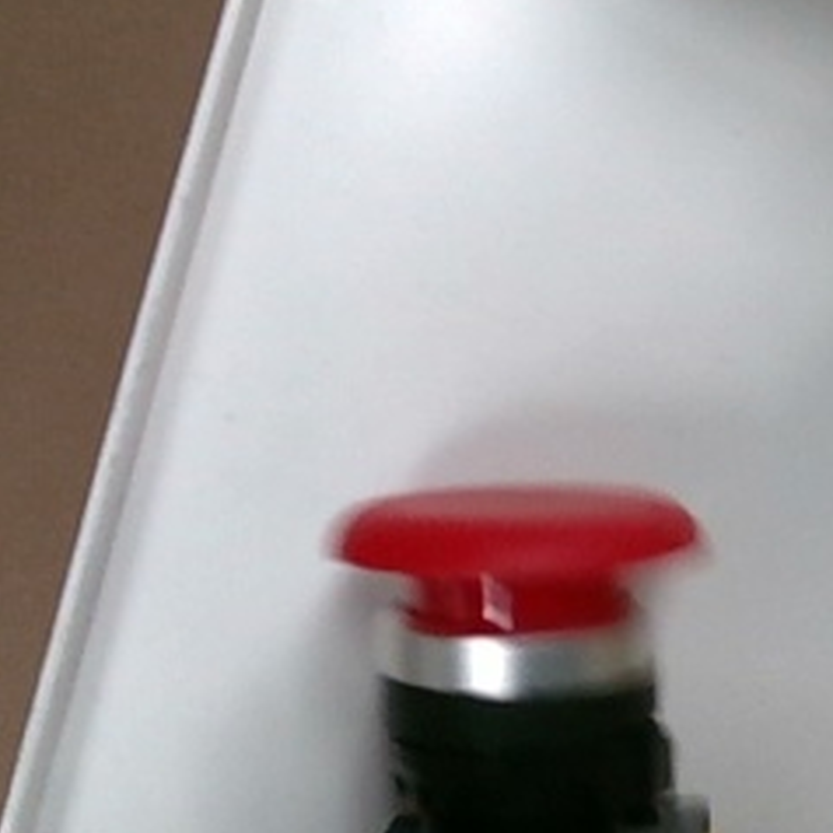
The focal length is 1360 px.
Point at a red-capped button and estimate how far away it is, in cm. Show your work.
Position in the image: (498, 561)
Endpoints: (348, 561), (652, 561)
Apparent span = 652 - 348 = 304 px
Real span: about 3.1 cm
Distance = focal length * real span / apparent span = 1360 * 3.1 / 304 = 13.9 cm
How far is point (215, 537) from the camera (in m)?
0.152
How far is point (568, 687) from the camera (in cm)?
13.6
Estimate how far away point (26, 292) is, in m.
0.297
